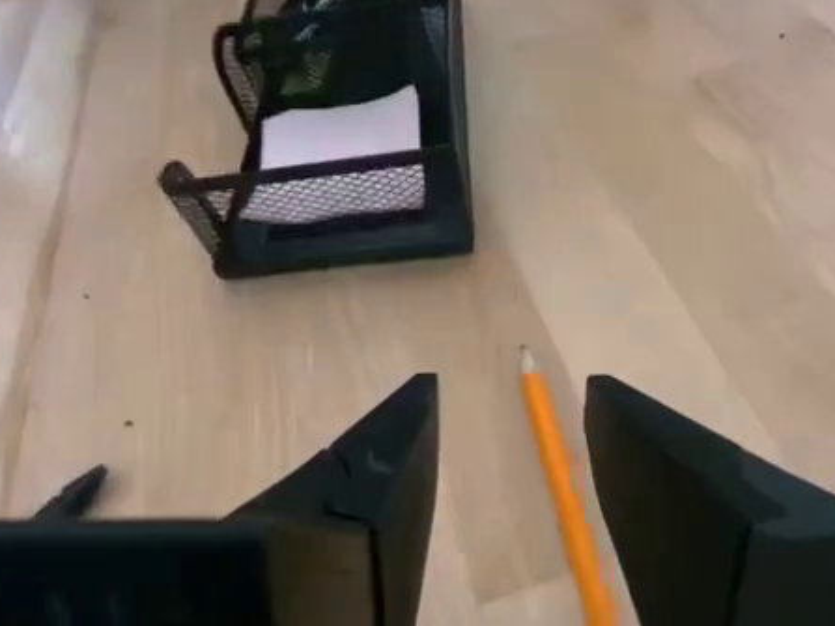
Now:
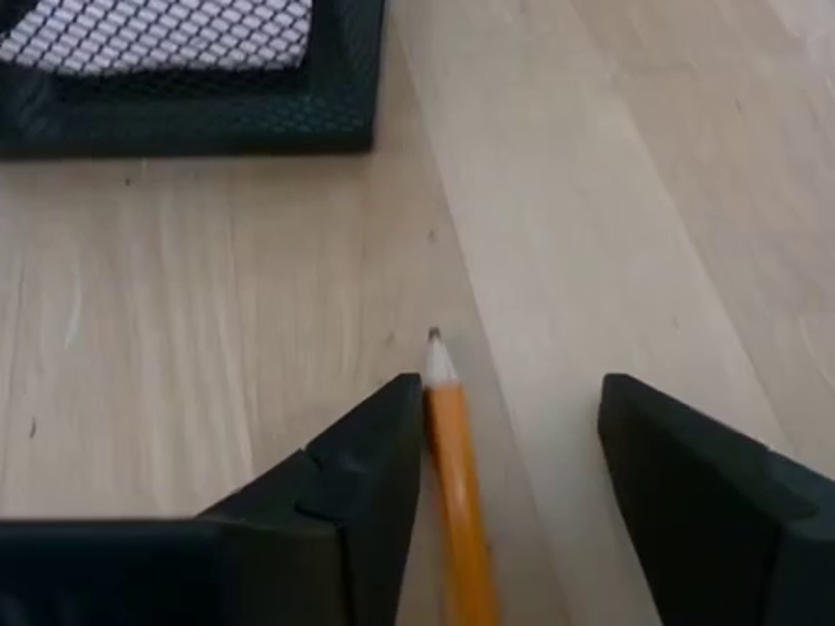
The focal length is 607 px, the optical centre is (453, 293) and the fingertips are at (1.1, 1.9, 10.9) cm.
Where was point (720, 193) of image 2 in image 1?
[685, 257]
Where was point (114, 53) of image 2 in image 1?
[311, 210]
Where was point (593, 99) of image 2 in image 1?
[602, 216]
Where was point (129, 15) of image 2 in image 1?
[314, 193]
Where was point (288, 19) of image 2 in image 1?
[408, 185]
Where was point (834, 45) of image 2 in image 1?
[744, 165]
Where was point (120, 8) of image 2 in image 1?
[307, 191]
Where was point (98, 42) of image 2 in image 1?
[300, 206]
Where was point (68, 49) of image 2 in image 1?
[284, 211]
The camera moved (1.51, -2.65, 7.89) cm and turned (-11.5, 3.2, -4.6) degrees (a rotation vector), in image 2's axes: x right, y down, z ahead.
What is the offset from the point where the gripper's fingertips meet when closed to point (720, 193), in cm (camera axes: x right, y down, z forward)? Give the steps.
Match in image 1: (685, 257)
Lens distortion: small
With the camera's turn undone = (685, 257) rotated by (11.5, -3.2, 4.6) degrees = (660, 152)
Shift in x = 660 − 720 = -60 px
Pixels from centre = 660 − 453 = 207 px
Depth = (focal length × move right − pixels from centre × move ahead) ÷ shift = (607 × 1.51 − 207 × 7.89) ÷ (-60) = (916.57 − 1633.23) ÷ (-60) = -716.66 ÷ (-60) = 11.9 cm
Right of the camera = (x − centre x) × depth ÷ focal length = (720 − 453) × 11.9 ÷ 607 = 5.2 cm
Down from the camera = (y − centre y) × depth ÷ focal length = (193 − 293) × 11.9 ÷ 607 = -2.0 cm
From the fingertips = (right, down, depth) − fingertips = (5.2, -2.0, 11.9) − (1.1, 1.9, 10.9) = (4.1, -3.9, 1.0) cm
Between the fingers? no
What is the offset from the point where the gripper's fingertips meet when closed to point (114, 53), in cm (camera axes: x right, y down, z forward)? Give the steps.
Match in image 1: (311, 210)
Lens distortion: small
With the camera's turn undone = (311, 210) rotated by (11.5, -3.2, 4.6) degrees = (279, 65)
Shift in x = 279 − 114 = 165 px
Pixels from centre = 279 − 453 = -174 px
Depth = (focal length × move right − pixels from centre × move ahead) ÷ shift = (607 × 1.51 − (-174) × 7.89) ÷ 165 = (916.57 − (-1372.86)) ÷ 165 = 2289.43 ÷ 165 = 13.9 cm
Right of the camera = (x − centre x) × depth ÷ focal length = (114 − 453) × 13.9 ÷ 607 = -7.8 cm
Down from the camera = (y − centre y) × depth ÷ focal length = (53 − 293) × 13.9 ÷ 607 = -5.5 cm
From the fingertips = (right, down, depth) − fingertips = (-7.8, -5.5, 13.9) − (1.1, 1.9, 10.9) = (-8.9, -7.4, 3.0) cm
Between the fingers? no
